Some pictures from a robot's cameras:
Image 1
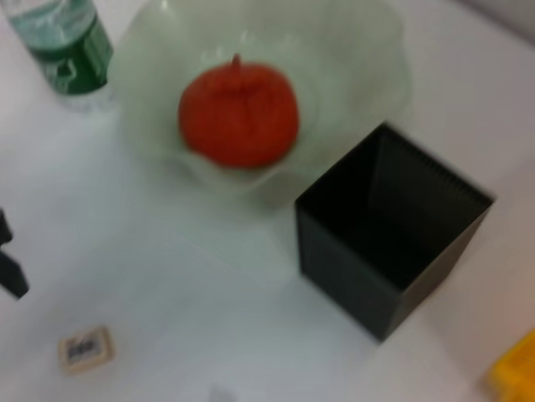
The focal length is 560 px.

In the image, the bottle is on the left.
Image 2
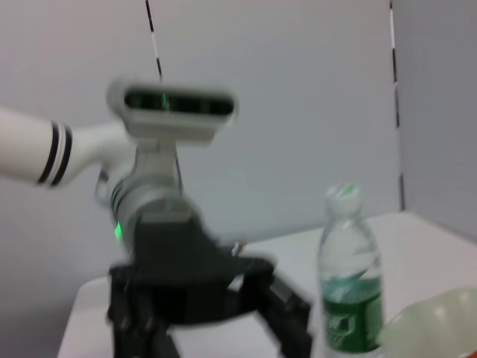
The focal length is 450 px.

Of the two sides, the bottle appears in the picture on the right.
